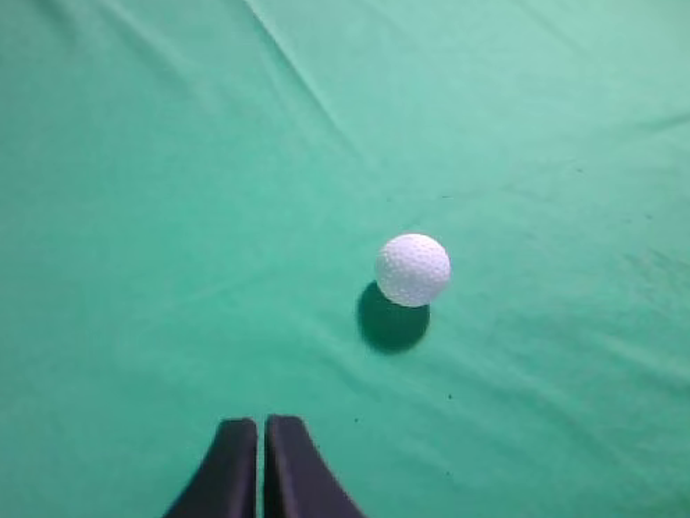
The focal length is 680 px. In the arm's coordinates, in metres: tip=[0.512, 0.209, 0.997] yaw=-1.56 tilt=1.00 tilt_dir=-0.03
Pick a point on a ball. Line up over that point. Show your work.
Ball: at (412, 261)
Going straight down, the gripper lands: below the image
Offset right in the image ≈ 0.087 m
Offset up in the image ≈ 0.173 m
Image right, in the arm's axes = (cos(yaw), sin(yaw)) = (cos(-1.56), sin(-1.56)) = (0.011, -1.000)
Image up, in the arm's axes = (-sin(yaw), cos(yaw)) = (1.000, 0.011)
Move = offset right * image right + offset up * image up = 0.087 * (0.011, -1.000) + 0.173 * (1.000, 0.011) = (0.174, -0.085) m
New position = tip + move = (0.512, 0.209) + (0.174, -0.085) = (0.686, 0.124) m
Distance to move = sqrt(0.174^2 + (-0.085)^2) = 0.194 m
Lined up to begin with (within 0.02 m)? 0.194 >= 0.02, so no
